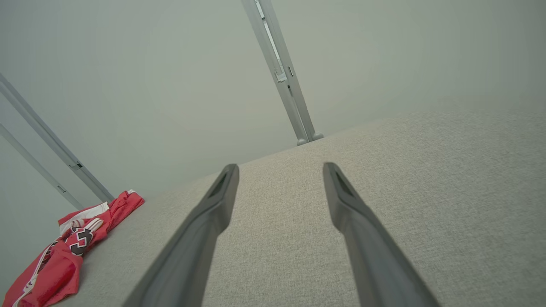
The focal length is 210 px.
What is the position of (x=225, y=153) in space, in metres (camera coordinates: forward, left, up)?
(0.870, 0.197, -0.003)

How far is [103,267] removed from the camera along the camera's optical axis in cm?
37.0

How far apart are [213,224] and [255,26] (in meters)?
0.712

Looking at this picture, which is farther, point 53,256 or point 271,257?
point 53,256

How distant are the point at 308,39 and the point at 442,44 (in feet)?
1.398

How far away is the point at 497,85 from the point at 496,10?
24.2 cm

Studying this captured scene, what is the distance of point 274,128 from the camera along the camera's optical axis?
80.8cm

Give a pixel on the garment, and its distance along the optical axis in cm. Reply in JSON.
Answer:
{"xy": [64, 251], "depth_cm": 39.3}

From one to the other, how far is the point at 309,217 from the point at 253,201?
113mm

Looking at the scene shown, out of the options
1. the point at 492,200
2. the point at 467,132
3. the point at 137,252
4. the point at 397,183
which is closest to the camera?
the point at 492,200

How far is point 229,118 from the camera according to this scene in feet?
2.622

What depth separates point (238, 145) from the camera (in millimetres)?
849

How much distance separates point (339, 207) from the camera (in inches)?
3.26

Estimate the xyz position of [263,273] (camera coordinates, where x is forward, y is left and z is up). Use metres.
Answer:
(0.238, 0.010, -0.139)

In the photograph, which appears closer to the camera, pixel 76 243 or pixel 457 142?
pixel 457 142

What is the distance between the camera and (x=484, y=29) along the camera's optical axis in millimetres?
608

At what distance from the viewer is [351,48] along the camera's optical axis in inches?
26.19

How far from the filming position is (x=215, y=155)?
879mm
